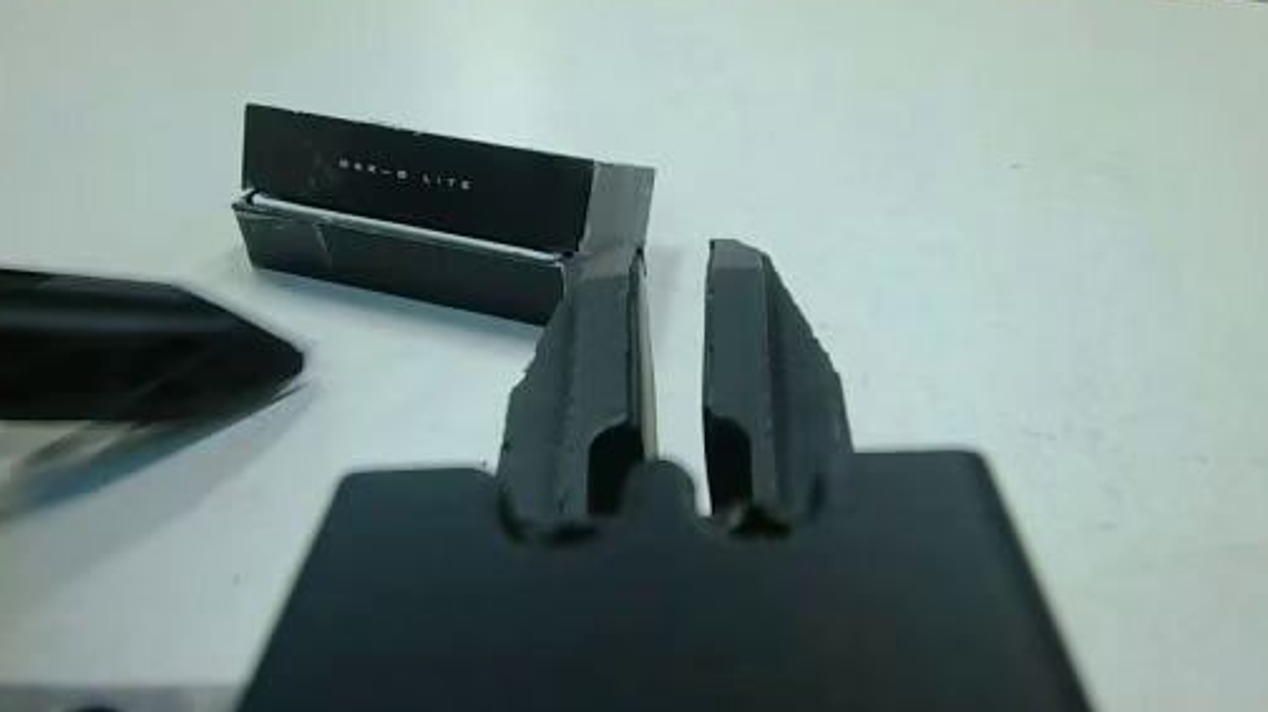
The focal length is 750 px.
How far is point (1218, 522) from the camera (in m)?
0.17
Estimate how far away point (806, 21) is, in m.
0.50
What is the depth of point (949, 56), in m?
0.45
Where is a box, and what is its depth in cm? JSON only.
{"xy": [439, 220], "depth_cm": 21.8}
